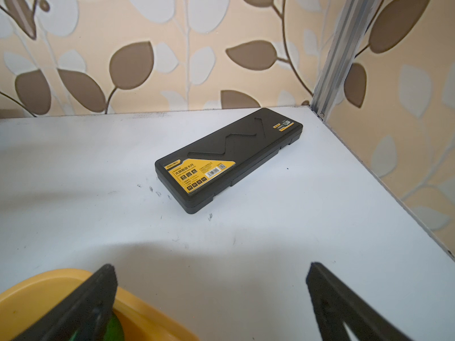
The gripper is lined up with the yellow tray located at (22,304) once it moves 121 mm left and 42 mm down.
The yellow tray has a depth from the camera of 123 mm.
